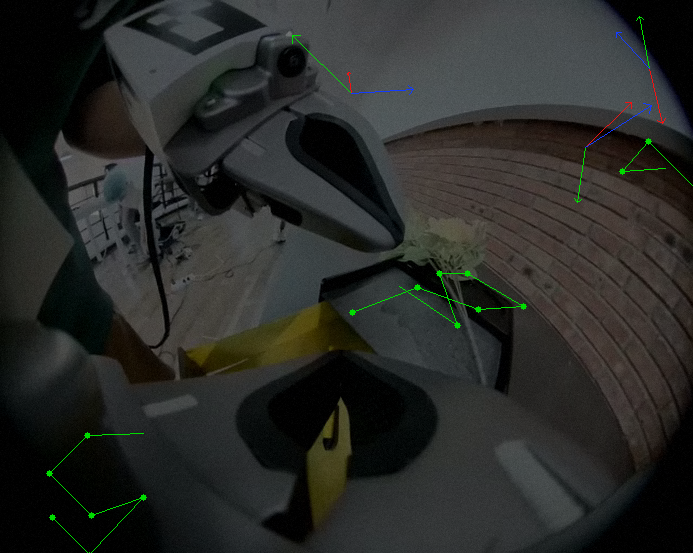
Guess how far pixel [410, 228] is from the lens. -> Somewhere near 25.6 cm.
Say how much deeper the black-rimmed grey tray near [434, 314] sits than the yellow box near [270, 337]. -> 2.6 cm more distance.
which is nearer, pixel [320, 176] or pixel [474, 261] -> pixel [320, 176]
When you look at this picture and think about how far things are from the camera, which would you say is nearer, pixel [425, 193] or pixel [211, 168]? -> Pixel [211, 168] sits closer.
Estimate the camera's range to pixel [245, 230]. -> Looks like 213.8 cm.
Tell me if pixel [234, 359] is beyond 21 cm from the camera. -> no
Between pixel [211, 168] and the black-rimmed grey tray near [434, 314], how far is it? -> Approximately 24.9 cm.
